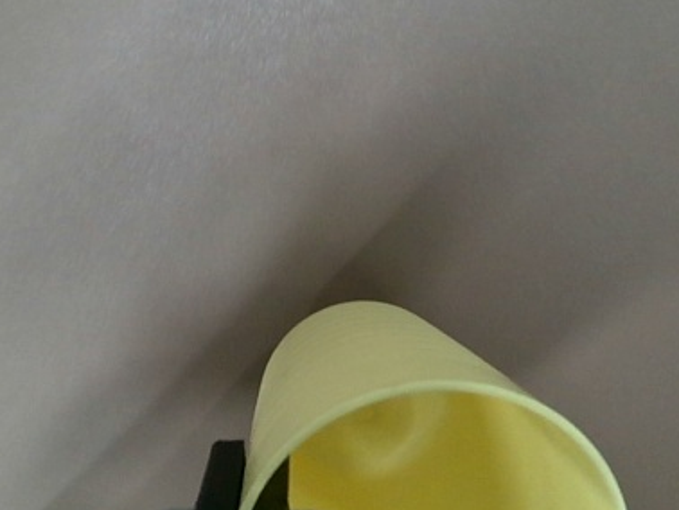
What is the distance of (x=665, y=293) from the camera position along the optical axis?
216mm

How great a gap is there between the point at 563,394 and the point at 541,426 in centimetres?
6.3

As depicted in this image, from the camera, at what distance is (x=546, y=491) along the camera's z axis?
171 mm

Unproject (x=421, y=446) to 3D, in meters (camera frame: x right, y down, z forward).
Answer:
(0.024, 0.058, 0.216)

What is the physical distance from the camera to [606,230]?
209 millimetres

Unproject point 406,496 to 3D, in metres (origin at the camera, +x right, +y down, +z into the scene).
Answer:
(0.019, 0.070, 0.208)

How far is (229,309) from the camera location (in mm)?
207

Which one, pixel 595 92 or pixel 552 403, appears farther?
pixel 552 403

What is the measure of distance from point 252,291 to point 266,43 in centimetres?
7.1

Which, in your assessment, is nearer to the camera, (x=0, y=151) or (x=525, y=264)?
(x=0, y=151)

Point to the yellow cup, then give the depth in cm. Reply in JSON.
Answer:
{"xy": [432, 471], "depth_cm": 20.9}

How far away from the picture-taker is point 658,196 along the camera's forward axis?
20.7cm

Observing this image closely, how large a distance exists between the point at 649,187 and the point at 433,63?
0.240ft

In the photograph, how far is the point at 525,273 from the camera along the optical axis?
0.691ft

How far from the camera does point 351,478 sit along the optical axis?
215mm

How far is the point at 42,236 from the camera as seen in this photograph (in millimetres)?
195

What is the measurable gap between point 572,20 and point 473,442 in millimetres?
121
